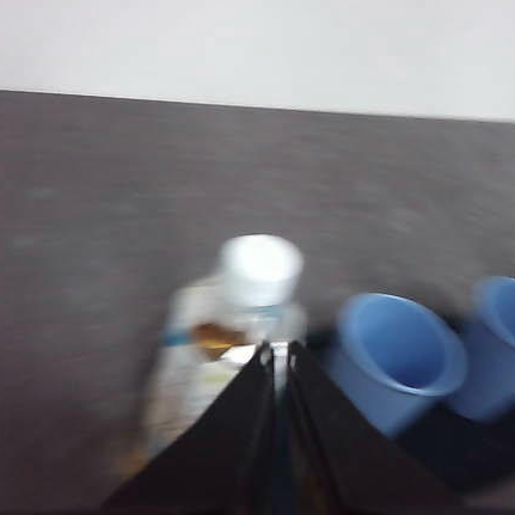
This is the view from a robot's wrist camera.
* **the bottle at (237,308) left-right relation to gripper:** left
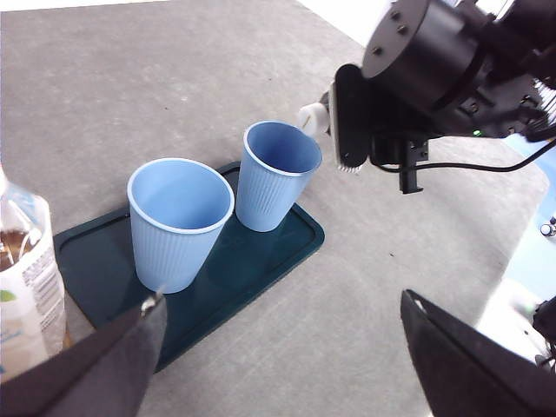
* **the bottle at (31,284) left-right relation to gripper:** left
